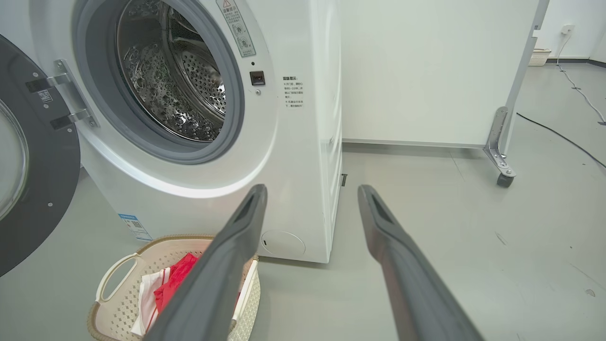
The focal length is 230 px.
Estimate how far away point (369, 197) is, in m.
0.106
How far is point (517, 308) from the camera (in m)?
0.472
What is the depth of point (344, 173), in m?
0.952
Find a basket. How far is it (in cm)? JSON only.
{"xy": [114, 311], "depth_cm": 42.4}
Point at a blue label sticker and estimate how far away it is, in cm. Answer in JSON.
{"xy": [133, 224], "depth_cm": 63.9}
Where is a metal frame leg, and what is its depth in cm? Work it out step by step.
Position in the image: (491, 148)
Edge pixels: (494, 118), (502, 186)
Apparent size = √((502 − 494)² + (186 − 118)²) = 68 px
True size ≈ 24.6 cm
Distance = focal length × true size / apparent size = 230 × 24.6 / 68 = 83.2 cm
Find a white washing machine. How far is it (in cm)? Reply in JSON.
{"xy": [194, 82], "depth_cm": 78.8}
